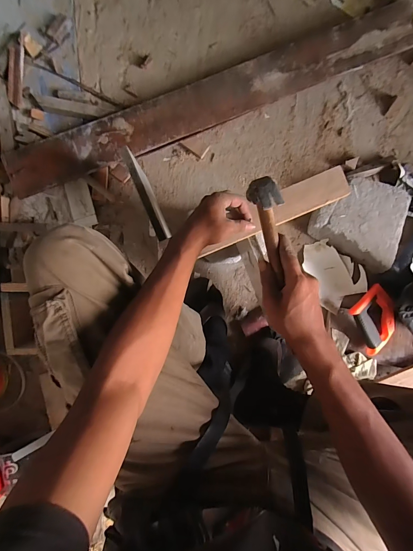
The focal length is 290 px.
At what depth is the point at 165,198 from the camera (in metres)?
0.77

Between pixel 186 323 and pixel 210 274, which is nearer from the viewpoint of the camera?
pixel 186 323

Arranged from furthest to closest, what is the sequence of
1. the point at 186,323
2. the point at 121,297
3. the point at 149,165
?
the point at 149,165 → the point at 186,323 → the point at 121,297

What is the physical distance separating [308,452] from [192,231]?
374 mm

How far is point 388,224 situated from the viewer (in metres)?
0.69

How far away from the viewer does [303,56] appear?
30.03 inches

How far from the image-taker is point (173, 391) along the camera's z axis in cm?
38.9

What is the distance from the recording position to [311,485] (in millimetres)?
390

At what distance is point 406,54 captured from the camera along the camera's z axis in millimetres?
796

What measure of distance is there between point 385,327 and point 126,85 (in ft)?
2.96

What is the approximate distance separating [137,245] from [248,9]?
68.7 cm

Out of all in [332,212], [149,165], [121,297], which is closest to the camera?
[121,297]

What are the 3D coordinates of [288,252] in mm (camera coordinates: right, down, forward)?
(108, -28, 388)

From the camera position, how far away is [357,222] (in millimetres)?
696

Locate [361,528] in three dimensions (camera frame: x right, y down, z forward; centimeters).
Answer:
(20.6, 33.7, 36.6)

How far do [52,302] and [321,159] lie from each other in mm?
730

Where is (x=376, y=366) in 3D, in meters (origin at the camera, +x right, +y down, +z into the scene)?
(0.408, 0.220, 0.691)

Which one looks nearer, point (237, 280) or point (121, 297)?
point (121, 297)

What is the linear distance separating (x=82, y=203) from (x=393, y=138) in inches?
31.93

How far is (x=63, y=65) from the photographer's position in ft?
2.63

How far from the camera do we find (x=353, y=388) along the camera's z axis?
13.93 inches

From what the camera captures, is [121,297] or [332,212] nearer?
[121,297]

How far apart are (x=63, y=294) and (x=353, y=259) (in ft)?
2.14
